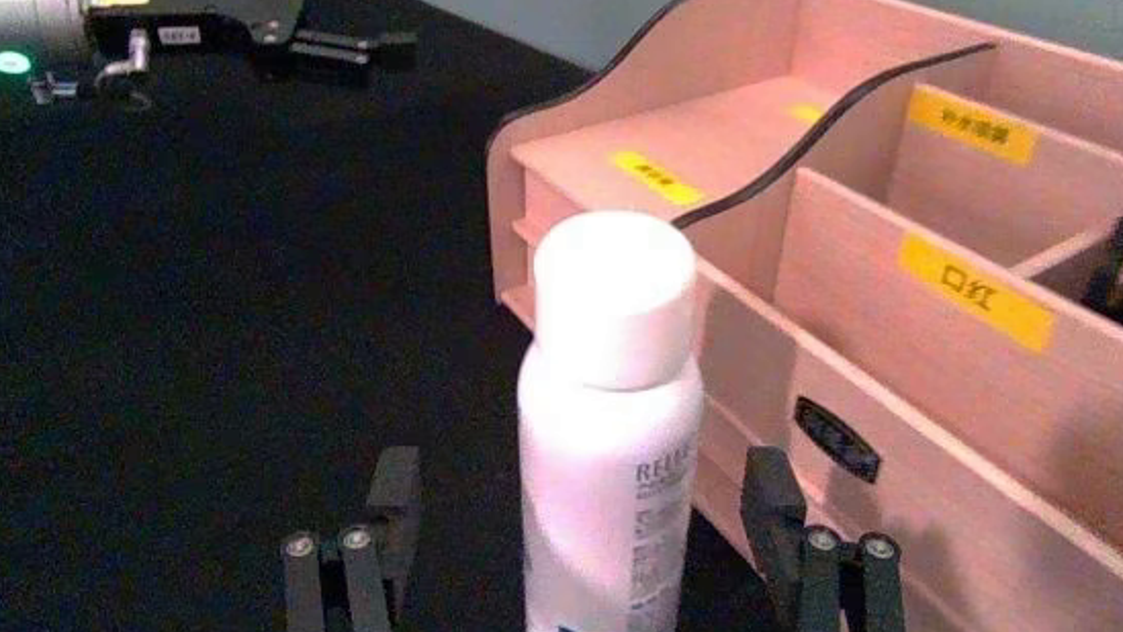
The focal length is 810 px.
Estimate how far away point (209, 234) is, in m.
0.46
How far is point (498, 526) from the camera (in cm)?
28.8
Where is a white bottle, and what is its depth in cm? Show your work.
Pixel: (612, 395)
Edge pixels: (520, 423), (698, 423)
Apparent size = 698 - 520 = 178 px
True size ≈ 4.0 cm
Distance = focal length · true size / apparent size = 810 · 4.0 / 178 = 18.2 cm
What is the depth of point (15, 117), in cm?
59.9
